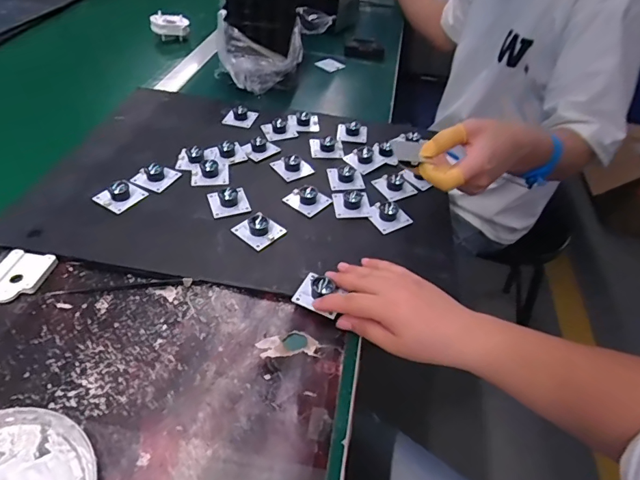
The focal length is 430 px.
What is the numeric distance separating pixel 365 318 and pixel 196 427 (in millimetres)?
158

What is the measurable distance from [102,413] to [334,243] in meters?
0.262

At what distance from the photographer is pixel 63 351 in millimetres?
358

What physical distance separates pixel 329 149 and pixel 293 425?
1.222ft

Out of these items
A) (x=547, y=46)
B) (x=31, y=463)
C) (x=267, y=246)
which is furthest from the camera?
(x=547, y=46)

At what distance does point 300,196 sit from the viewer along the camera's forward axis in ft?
1.646

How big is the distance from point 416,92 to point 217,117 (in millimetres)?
762

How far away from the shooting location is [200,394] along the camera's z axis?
34.1 cm

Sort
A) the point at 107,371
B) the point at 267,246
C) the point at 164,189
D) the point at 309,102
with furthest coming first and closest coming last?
1. the point at 309,102
2. the point at 164,189
3. the point at 267,246
4. the point at 107,371

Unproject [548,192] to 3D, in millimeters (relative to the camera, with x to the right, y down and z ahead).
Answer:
(447, -93, 837)

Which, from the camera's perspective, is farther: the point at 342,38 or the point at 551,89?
the point at 342,38

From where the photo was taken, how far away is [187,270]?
42.3 cm

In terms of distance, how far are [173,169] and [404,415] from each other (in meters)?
0.820

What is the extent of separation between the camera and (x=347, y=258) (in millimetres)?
444

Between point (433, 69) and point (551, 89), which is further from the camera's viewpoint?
point (433, 69)

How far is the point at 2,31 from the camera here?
0.794 metres

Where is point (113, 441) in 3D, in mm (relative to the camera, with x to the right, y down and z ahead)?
(-151, 147, 311)

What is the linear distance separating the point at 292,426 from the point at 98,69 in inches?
30.42

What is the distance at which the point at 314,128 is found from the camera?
63.7 centimetres

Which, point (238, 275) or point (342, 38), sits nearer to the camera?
point (238, 275)

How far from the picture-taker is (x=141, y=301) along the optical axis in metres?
0.400

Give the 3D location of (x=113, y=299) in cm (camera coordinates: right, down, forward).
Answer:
(-19.2, 5.6, 39.8)

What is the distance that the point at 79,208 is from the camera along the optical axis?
0.472m
